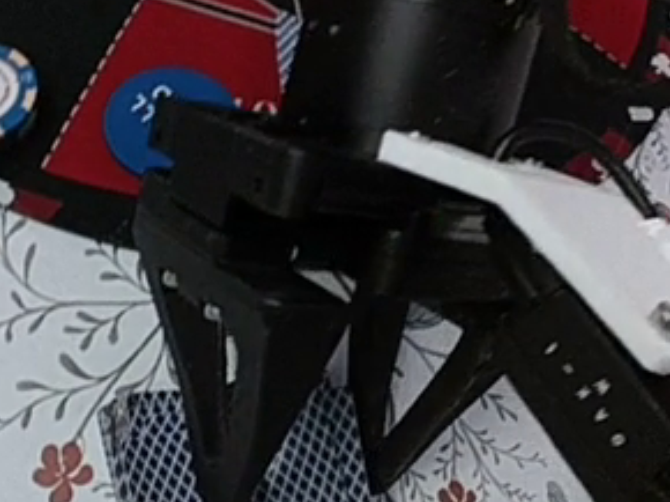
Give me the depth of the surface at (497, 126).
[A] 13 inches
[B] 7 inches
B

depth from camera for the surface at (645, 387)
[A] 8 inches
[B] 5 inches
B

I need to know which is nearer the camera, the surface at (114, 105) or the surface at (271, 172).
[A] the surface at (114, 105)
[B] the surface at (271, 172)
B

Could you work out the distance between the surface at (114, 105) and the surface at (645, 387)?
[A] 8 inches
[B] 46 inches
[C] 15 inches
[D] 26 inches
A

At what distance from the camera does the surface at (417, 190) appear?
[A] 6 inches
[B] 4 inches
A

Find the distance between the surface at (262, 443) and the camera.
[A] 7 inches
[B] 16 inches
A

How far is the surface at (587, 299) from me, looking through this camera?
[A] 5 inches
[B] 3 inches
A

